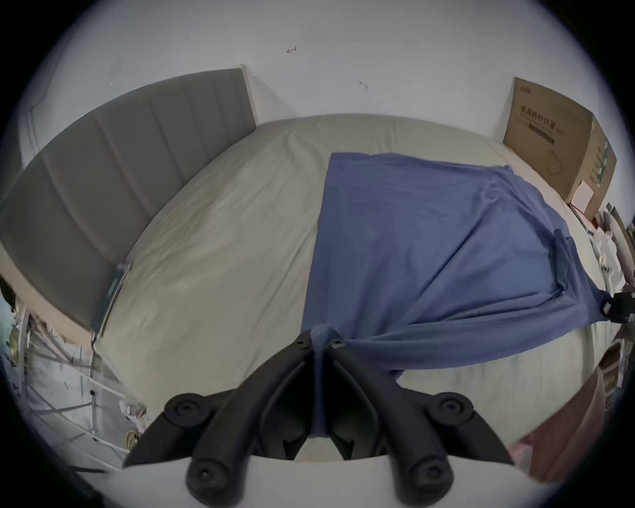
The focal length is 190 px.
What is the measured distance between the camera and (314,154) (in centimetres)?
42.3

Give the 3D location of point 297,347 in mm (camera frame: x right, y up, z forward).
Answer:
(-10, -46, 85)

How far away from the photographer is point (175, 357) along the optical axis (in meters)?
0.15

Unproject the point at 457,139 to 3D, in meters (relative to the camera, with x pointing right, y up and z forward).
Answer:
(0.561, 0.467, 0.524)

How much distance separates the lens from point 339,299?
0.18 meters

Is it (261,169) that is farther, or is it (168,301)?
(261,169)

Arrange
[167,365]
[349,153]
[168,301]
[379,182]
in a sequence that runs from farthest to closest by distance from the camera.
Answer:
[349,153] > [379,182] > [168,301] > [167,365]

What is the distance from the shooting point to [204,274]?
0.22 meters

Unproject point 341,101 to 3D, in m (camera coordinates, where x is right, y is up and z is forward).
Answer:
(0.122, 0.782, 0.745)

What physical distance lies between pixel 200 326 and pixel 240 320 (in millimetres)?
53

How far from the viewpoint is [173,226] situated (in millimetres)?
313

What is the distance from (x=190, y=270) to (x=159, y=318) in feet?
0.28

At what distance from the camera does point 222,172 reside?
1.452 ft

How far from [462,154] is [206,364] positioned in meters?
0.75

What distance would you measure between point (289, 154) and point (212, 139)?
0.36 metres

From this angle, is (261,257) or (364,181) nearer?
(261,257)

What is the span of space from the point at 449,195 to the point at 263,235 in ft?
1.05

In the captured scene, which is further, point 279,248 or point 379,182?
point 379,182

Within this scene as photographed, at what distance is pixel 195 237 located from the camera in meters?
0.28

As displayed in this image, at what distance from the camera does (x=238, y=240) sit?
0.26 m

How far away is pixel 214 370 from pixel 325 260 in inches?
6.70

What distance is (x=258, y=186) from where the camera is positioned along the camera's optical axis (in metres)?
0.35

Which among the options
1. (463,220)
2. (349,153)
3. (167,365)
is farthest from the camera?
(349,153)
